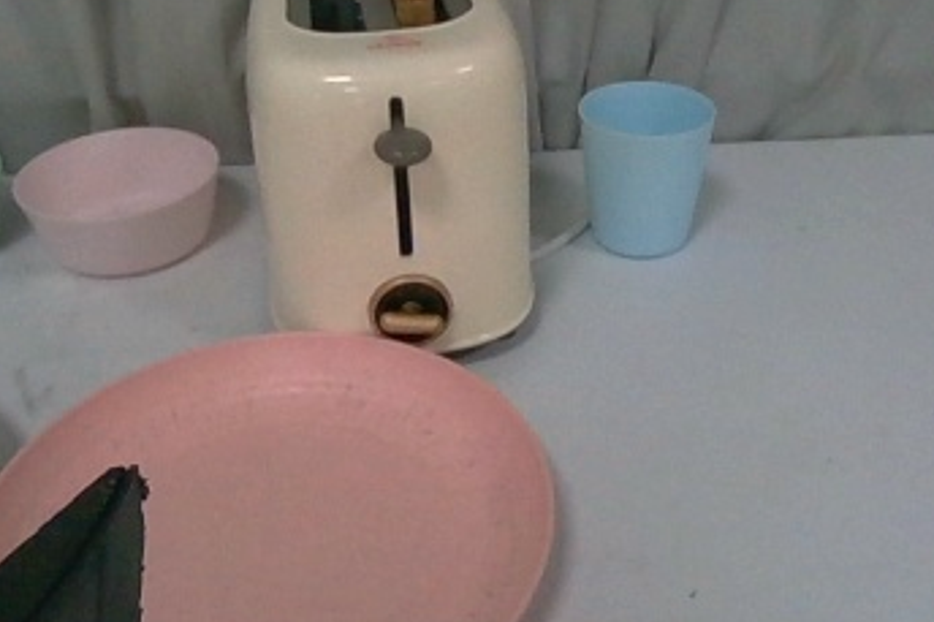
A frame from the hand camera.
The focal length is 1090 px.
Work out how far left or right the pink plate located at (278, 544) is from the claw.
3.2 in left
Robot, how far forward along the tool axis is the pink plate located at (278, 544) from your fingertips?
9.6 in
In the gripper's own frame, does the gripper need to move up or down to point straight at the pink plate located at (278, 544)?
down
